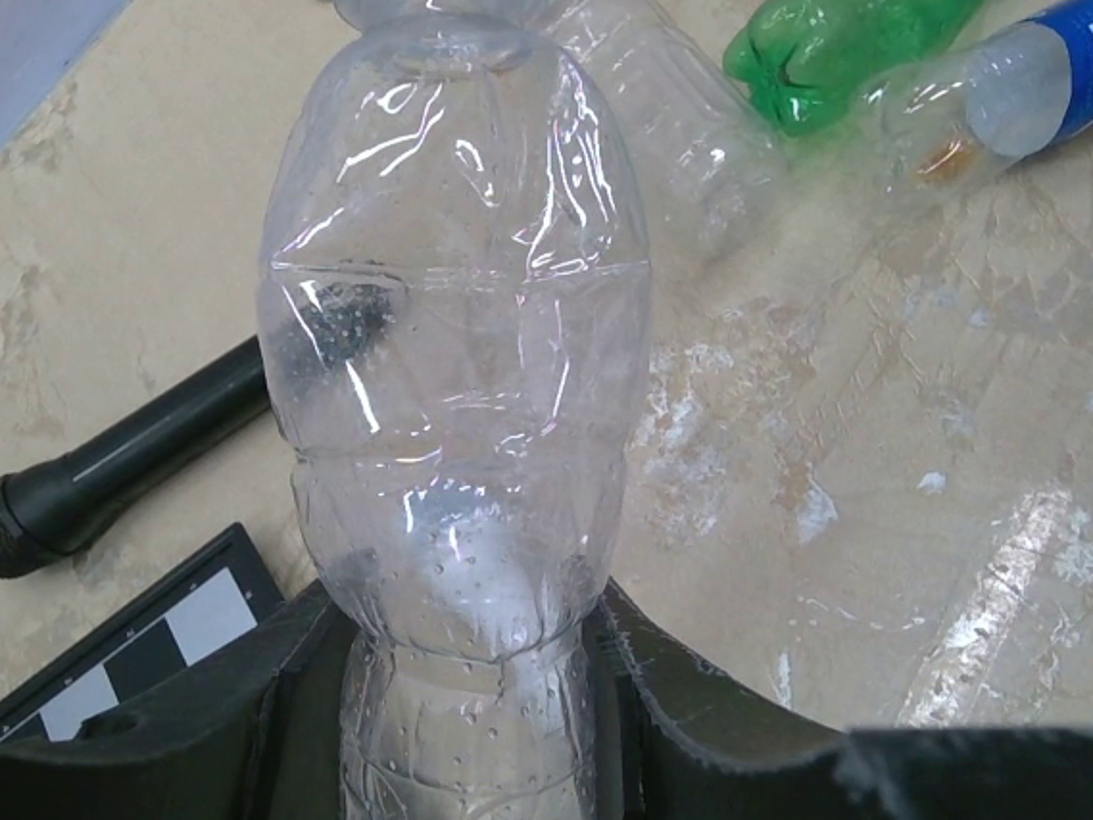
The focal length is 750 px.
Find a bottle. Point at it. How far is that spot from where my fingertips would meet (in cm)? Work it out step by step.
Where the fingertips would meet: at (472, 573), depth ≈ 14.8 cm
Bottle: at (456, 202), depth ≈ 9.7 cm
Forward = object depth - fingertip depth = 9.7 - 14.8 = -5.1 cm
Right of the fingertips ≈ 0.1 cm
Down from the fingertips ≈ -5.6 cm
Total distance = √(forward² + right² + down²) = √((-5.1)² + 0.1² + (-5.6)²) = 7.6 cm
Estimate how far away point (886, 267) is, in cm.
33.3
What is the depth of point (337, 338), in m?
0.094
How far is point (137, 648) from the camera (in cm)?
33.2
